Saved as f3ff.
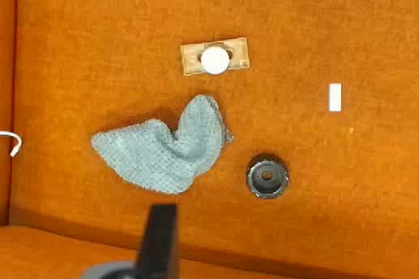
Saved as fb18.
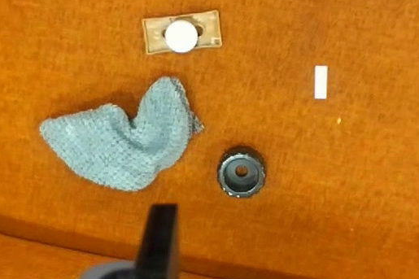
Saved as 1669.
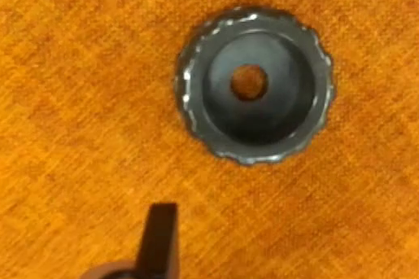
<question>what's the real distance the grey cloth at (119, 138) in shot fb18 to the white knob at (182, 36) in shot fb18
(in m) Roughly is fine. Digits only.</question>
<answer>0.14</answer>
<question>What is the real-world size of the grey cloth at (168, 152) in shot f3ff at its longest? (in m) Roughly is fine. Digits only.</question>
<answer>0.17</answer>
